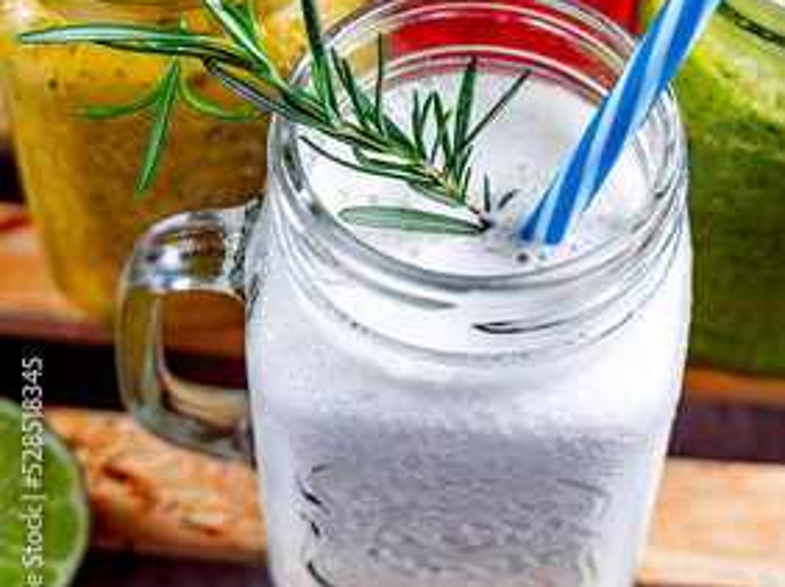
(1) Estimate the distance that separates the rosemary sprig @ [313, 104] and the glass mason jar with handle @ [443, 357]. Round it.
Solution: ~0.05 m
